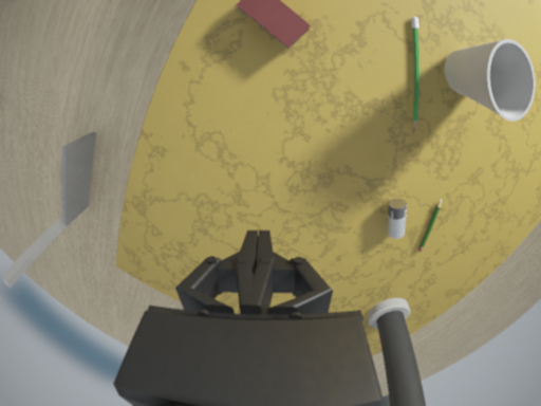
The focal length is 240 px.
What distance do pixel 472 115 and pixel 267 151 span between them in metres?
0.282

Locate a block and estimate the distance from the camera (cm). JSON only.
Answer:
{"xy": [276, 19], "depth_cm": 18.5}

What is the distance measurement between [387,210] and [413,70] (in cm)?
19.0

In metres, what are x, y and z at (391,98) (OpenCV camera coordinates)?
(0.139, -0.119, 0.234)

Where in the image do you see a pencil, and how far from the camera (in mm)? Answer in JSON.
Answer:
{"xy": [416, 70], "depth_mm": 206}

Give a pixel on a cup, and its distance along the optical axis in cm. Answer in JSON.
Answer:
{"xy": [505, 90], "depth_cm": 15.3}

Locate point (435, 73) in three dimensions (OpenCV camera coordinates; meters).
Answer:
(0.195, -0.153, 0.208)

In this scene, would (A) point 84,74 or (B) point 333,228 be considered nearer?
(B) point 333,228

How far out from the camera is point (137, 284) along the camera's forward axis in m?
1.939

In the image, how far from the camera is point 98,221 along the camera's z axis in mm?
1580

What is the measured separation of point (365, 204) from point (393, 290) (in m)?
0.212

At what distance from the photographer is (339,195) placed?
305 millimetres

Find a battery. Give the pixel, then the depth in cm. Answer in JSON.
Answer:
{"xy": [396, 218], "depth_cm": 28.6}

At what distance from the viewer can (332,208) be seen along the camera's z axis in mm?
317

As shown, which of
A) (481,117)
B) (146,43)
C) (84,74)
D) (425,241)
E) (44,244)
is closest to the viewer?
(481,117)

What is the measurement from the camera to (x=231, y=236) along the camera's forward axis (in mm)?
358

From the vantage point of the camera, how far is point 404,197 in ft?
0.972

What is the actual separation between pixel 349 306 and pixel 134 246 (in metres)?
0.428

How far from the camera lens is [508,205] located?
0.277m

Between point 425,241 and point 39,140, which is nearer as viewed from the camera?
point 425,241

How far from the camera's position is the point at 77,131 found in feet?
3.928
